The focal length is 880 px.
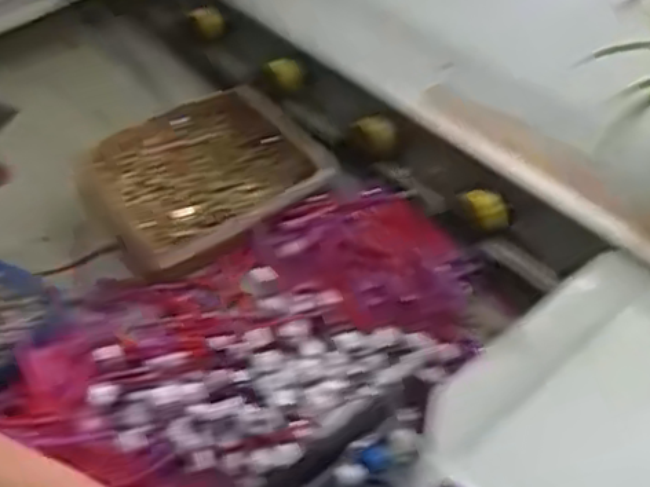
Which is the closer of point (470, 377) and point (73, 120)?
point (470, 377)

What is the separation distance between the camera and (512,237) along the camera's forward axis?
0.846 metres

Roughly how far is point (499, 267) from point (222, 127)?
35.9cm

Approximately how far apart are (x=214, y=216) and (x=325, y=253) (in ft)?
0.395

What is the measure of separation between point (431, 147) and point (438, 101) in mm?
55

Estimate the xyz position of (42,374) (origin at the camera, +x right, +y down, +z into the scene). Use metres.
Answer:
(-0.248, 0.115, 0.759)

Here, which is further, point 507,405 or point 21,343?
point 21,343

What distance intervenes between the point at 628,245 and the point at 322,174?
305mm

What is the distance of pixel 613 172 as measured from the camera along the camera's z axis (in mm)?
833

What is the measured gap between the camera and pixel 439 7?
1411 mm

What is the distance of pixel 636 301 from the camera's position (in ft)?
2.474

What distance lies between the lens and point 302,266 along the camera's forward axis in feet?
2.878

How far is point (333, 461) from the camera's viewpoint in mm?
426

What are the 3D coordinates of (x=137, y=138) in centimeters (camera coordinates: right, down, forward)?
(-20.6, -11.5, 95.4)

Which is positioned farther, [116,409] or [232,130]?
[232,130]

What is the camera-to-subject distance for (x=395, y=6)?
55.14 inches

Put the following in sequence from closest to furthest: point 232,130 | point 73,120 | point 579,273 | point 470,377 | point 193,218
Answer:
point 470,377 → point 579,273 → point 193,218 → point 232,130 → point 73,120

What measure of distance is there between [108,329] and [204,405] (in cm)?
14.1

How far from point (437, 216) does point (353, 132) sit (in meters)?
0.143

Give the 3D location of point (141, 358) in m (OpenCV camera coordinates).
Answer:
(-0.163, 0.102, 0.771)

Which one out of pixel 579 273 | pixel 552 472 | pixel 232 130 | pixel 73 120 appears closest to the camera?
pixel 552 472

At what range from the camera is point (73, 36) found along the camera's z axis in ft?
3.764

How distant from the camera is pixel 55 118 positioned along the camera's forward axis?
113.8 cm
